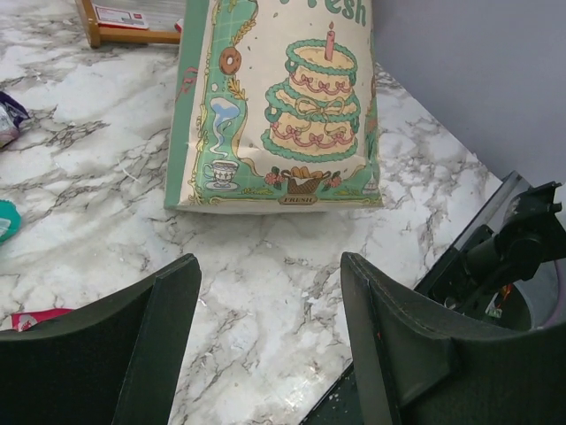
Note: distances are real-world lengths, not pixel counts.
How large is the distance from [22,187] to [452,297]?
500mm

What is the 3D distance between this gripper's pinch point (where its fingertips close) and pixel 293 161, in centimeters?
15.1

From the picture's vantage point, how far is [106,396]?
0.071 metres

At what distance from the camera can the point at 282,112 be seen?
0.898 feet

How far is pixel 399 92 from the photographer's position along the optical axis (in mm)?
686

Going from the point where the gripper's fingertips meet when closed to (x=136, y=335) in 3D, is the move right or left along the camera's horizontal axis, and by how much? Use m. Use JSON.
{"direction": "left", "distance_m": 0.030}

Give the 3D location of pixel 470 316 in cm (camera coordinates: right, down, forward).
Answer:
(23.8, 12.8, 44.3)

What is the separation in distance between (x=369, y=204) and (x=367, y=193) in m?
0.015

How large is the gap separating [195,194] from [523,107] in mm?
621

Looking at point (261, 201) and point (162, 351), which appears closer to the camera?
point (162, 351)

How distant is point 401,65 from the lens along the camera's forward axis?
713 mm

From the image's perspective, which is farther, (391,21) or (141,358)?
(391,21)

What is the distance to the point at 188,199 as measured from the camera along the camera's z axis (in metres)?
0.275

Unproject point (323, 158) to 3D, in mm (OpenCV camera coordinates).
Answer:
(31, -50, 294)

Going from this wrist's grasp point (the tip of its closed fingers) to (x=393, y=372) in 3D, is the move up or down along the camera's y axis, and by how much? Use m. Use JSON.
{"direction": "down", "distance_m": 0.018}

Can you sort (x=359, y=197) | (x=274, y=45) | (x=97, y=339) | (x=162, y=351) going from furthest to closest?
(x=359, y=197)
(x=274, y=45)
(x=162, y=351)
(x=97, y=339)

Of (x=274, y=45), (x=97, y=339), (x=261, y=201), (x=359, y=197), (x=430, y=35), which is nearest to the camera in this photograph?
(x=97, y=339)

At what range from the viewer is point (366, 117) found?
1.014 feet

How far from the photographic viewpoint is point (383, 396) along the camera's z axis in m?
0.088

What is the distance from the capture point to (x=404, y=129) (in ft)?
2.037

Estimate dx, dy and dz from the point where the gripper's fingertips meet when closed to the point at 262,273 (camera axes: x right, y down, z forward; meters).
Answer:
(-0.019, 0.042, 0.224)

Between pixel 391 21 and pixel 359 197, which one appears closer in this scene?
pixel 359 197

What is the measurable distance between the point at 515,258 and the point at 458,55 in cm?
42.7

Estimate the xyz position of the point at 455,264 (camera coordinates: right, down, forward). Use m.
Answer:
(0.235, 0.065, 0.480)

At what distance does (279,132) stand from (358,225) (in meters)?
0.224

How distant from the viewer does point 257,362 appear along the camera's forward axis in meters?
0.324

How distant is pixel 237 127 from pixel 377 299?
210 millimetres
